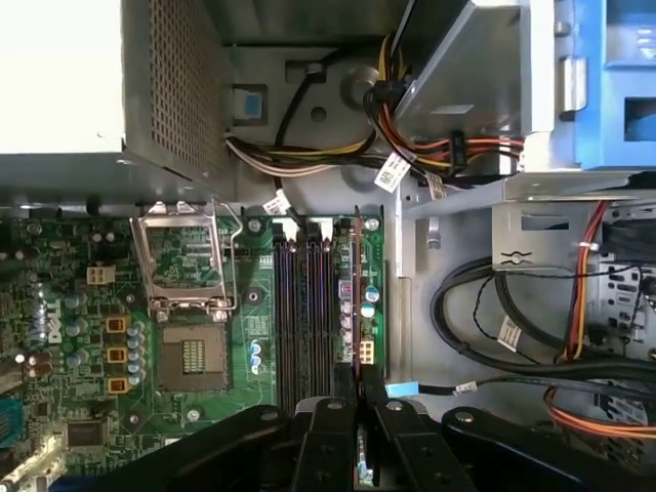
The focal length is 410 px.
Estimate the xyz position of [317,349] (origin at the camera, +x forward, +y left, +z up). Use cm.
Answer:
(24.5, 0.7, -5.9)

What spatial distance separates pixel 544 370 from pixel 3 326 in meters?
0.326

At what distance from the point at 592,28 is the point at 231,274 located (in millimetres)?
203

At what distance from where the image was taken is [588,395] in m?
0.271

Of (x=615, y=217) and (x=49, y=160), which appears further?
(x=615, y=217)

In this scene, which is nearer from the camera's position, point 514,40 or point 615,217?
point 514,40

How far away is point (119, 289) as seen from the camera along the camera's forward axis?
0.802ft

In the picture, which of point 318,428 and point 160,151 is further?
point 160,151

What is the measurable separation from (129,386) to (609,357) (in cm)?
28.2

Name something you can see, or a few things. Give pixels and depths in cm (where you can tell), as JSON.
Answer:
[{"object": "motherboard", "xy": [196, 309], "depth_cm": 24.5}, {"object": "ram", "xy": [356, 297]}]

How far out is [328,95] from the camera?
256mm

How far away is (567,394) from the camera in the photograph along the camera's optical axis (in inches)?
10.45

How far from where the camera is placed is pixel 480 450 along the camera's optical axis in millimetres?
98

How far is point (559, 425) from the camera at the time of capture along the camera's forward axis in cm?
24.4

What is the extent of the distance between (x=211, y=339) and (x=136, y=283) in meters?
0.057

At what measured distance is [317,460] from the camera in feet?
0.275

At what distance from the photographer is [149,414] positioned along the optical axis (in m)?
0.248

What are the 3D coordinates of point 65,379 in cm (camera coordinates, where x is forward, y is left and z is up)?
(24.5, 16.1, -7.9)
